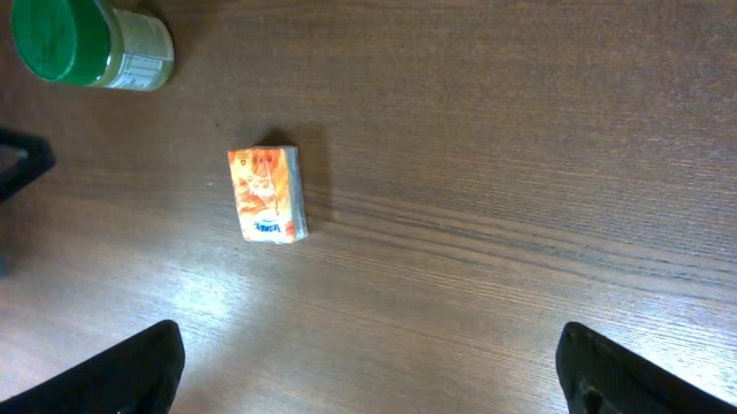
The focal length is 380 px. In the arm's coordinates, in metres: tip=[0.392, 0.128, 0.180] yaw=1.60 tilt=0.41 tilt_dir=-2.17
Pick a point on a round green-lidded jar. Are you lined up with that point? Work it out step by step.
Round green-lidded jar: at (90, 44)
Spot straight below the gripper: (454, 209)
Gap right in the picture ≈ -0.242 m
Gap up in the picture ≈ 0.113 m
Picture right, in the arm's axes = (cos(yaw), sin(yaw)) = (cos(1.60), sin(1.60)) = (-0.029, 1.000)
Picture up, in the arm's axes = (-sin(yaw), cos(yaw)) = (-1.000, -0.029)
Move = gap right * picture right + gap up * picture up = -0.242 * (-0.029, 1.000) + 0.113 * (-1.000, -0.029) = (-0.106, -0.245) m
New position = tip + move = (0.392, 0.128) + (-0.106, -0.245) = (0.286, -0.117) m
Distance to move = sqrt((-0.106)^2 + (-0.245)^2) = 0.267 m
Lined up (within 0.02 m)? 0.267 >= 0.02, so no
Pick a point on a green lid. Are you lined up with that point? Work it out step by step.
Green lid: at (60, 27)
Spot straight below the gripper: (454, 209)
Gap right in the picture ≈ -0.257 m
Gap up in the picture ≈ 0.124 m
Picture right, in the arm's axes = (cos(yaw), sin(yaw)) = (cos(1.60), sin(1.60)) = (-0.029, 1.000)
Picture up, in the arm's axes = (-sin(yaw), cos(yaw)) = (-1.000, -0.029)
Move = gap right * picture right + gap up * picture up = -0.257 * (-0.029, 1.000) + 0.124 * (-1.000, -0.029) = (-0.117, -0.261) m
New position = tip + move = (0.392, 0.128) + (-0.117, -0.261) = (0.275, -0.133) m
Distance to move = sqrt((-0.117)^2 + (-0.261)^2) = 0.286 m
Lined up (within 0.02 m)? 0.286 >= 0.02, so no
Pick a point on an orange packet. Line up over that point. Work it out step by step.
Orange packet: at (265, 166)
Spot straight below the gripper: (454, 209)
Gap right in the picture ≈ -0.138 m
Gap up in the picture ≈ 0.028 m
Picture right, in the arm's axes = (cos(yaw), sin(yaw)) = (cos(1.60), sin(1.60)) = (-0.029, 1.000)
Picture up, in the arm's axes = (-sin(yaw), cos(yaw)) = (-1.000, -0.029)
Move = gap right * picture right + gap up * picture up = -0.138 * (-0.029, 1.000) + 0.028 * (-1.000, -0.029) = (-0.024, -0.139) m
New position = tip + move = (0.392, 0.128) + (-0.024, -0.139) = (0.368, -0.011) m
Distance to move = sqrt((-0.024)^2 + (-0.139)^2) = 0.141 m
Already lined up (within 0.02 m)? 0.141 >= 0.02, so no
